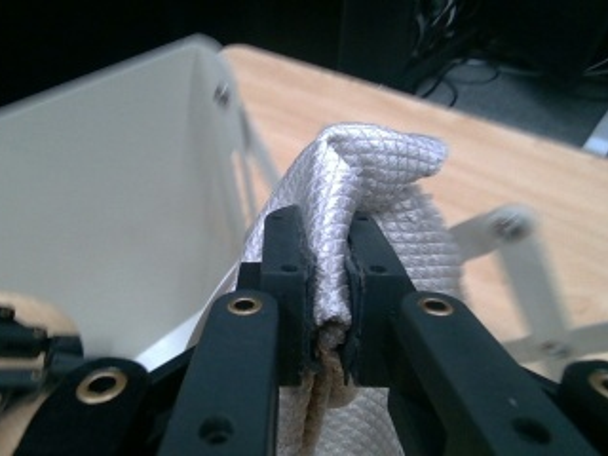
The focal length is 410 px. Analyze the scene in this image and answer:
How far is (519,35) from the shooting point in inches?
61.75

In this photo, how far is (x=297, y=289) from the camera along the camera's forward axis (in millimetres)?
76

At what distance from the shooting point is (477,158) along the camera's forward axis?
375mm

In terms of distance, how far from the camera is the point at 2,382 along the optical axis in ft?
0.632

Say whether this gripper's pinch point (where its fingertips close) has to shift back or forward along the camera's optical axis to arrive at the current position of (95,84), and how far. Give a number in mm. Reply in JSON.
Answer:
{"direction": "forward", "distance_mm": 57}

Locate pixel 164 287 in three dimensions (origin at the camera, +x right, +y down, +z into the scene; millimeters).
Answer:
(-87, 37, 254)

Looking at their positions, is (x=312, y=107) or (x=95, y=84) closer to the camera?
(x=95, y=84)

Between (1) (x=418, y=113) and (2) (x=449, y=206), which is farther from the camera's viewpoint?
(1) (x=418, y=113)

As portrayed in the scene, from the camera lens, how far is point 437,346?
0.061 metres

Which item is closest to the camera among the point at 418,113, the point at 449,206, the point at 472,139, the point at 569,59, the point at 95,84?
the point at 95,84

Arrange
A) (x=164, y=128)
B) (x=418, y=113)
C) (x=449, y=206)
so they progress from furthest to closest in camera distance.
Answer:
1. (x=418, y=113)
2. (x=449, y=206)
3. (x=164, y=128)

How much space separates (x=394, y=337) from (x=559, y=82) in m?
1.900

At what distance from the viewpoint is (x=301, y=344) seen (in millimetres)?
77

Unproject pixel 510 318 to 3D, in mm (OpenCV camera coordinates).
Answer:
(131, 57, 269)

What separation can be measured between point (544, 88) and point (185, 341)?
1.759m

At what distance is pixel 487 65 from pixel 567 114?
0.409 metres

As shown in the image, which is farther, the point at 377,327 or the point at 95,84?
the point at 95,84

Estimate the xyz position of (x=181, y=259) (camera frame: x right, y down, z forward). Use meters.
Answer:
(-0.076, 0.019, 0.251)

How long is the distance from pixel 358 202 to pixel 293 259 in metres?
0.033

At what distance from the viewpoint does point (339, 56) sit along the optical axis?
1.413 m

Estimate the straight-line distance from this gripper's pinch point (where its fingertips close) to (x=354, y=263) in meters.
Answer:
0.028

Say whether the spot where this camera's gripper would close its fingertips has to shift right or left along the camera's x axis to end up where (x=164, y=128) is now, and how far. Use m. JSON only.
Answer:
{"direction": "left", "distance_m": 0.072}

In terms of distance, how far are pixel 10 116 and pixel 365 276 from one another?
6.25 inches

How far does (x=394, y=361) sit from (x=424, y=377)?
0.045 ft

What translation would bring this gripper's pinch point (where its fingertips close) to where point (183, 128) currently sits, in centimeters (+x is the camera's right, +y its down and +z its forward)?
(-6.4, -5.7, 9.2)

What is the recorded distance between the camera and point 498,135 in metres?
0.396

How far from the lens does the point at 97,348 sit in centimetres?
24.2
